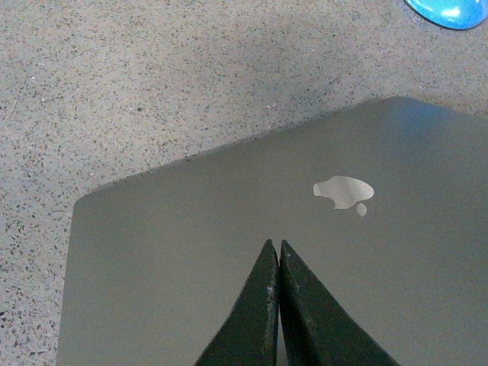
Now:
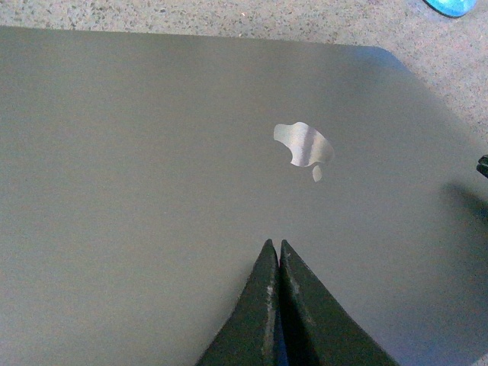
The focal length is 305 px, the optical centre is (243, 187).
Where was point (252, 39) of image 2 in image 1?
[279, 128]
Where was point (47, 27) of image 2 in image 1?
[133, 172]
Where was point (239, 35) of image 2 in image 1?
[269, 127]
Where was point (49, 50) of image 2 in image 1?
[139, 194]
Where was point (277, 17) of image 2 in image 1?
[297, 97]
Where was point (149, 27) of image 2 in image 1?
[200, 145]
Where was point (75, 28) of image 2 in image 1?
[150, 167]
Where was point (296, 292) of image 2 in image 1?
on the gripper
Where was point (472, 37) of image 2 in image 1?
out of view
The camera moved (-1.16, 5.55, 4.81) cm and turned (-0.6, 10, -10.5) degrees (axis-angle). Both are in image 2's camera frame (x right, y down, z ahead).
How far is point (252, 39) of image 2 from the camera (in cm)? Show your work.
In image 1: (279, 128)
Lens distortion: small
With the camera's turn undone = (279, 128) rotated by (0.6, -10, 10.5) degrees = (236, 128)
Disparity in y = 128 - 39 = 89 px
Pixels from centre = 128 - 187 = -59 px
Depth = (focal length * move down - pixels from centre * move ahead) / disparity = (305 * 5.55 - (-59) * 4.81) / 89 = (1692.75 - (-283.79)) / 89 = 1976.54 / 89 = 22.2 cm
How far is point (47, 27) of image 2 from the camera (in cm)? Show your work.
In image 1: (133, 172)
Lens distortion: small
With the camera's turn undone = (133, 172) rotated by (0.6, -10, 10.5) degrees = (74, 141)
Disparity in y = 141 - 27 = 114 px
Pixels from centre = 141 - 187 = -46 px
Depth = (focal length * move down - pixels from centre * move ahead) / disparity = (305 * 5.55 - (-46) * 4.81) / 114 = (1692.75 - (-221.26)) / 114 = 1914.01 / 114 = 16.8 cm
